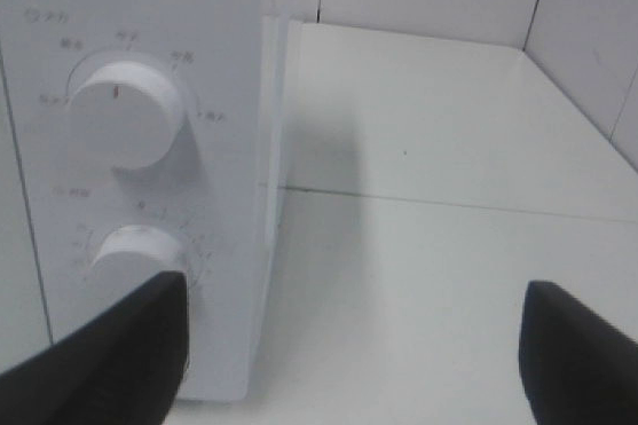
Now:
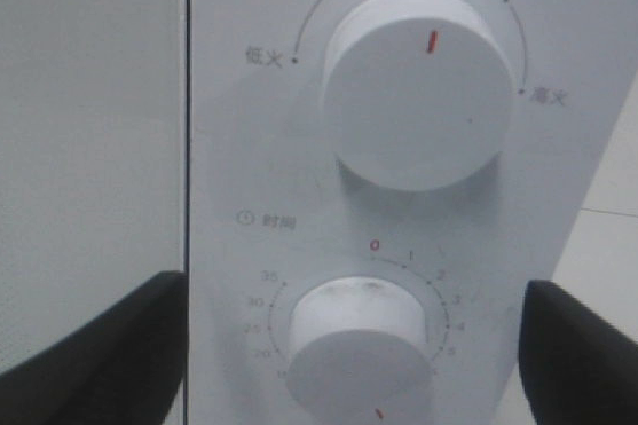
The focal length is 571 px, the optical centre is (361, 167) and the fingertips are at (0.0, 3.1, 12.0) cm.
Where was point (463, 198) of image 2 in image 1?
[185, 177]
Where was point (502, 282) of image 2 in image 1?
[226, 226]
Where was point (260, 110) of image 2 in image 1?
[54, 128]
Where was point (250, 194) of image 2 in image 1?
[58, 177]
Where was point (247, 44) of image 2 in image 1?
[39, 93]
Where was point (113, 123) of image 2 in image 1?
out of view
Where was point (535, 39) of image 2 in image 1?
[197, 86]
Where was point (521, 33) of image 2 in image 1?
[188, 84]
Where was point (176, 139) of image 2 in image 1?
[10, 147]
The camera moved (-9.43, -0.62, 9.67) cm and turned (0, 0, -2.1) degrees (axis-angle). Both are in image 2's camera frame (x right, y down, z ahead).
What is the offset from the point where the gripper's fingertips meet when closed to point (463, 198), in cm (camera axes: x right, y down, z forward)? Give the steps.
In image 1: (185, 177)
Lens distortion: small
Without the rotation = (185, 177) rotated by (0, 0, 2.1) degrees = (185, 171)
Disparity in x = 185 - 463 = -278 px
Pixels from centre = 185 - 361 = -176 px
Depth = (focal length · move right - pixels from centre · move ahead) / disparity = (571 · (-9.43) - (-176) · 9.67) / (-278) = (-5384.53 - (-1701.92)) / (-278) = -3682.61 / (-278) = 13.2 cm
Right of the camera = (x - centre x) · depth / focal length = (463 - 361) · 13.2 / 571 = 2.4 cm
Down from the camera = (y - centre y) · depth / focal length = (198 - 167) · 13.2 / 571 = 0.7 cm
Offset = (right, down, depth) - fingertips = (2.4, 0.7, 13.2) - (0.0, 3.1, 12.0) = (2.4, -2.4, 1.2) cm
Between the fingers? no
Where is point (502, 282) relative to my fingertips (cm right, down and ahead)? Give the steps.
In image 1: (226, 226)
Lens distortion: small
Without the rotation = (226, 226) rotated by (0, 0, 2.1) degrees = (224, 221)
Disparity in x = 224 - 502 = -278 px
Pixels from centre = 224 - 361 = -137 px
Depth = (focal length · move right - pixels from centre · move ahead) / disparity = (571 · (-9.43) - (-137) · 9.67) / (-278) = (-5384.53 - (-1324.79)) / (-278) = -4059.74 / (-278) = 14.6 cm
Right of the camera = (x - centre x) · depth / focal length = (502 - 361) · 14.6 / 571 = 3.6 cm
Down from the camera = (y - centre y) · depth / focal length = (282 - 167) · 14.6 / 571 = 2.9 cm
Offset = (right, down, depth) - fingertips = (3.6, 2.9, 14.6) - (0.0, 3.1, 12.0) = (3.6, -0.2, 2.6) cm
Between the fingers? no
